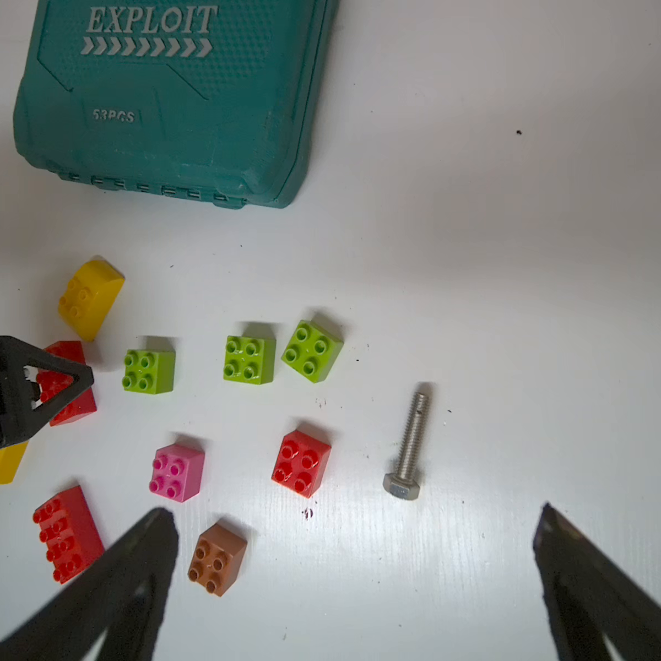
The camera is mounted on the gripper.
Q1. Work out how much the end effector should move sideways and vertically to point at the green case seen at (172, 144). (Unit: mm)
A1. The move is 131 millimeters to the left and 78 millimeters up.

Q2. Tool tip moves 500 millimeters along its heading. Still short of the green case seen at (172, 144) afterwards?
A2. no

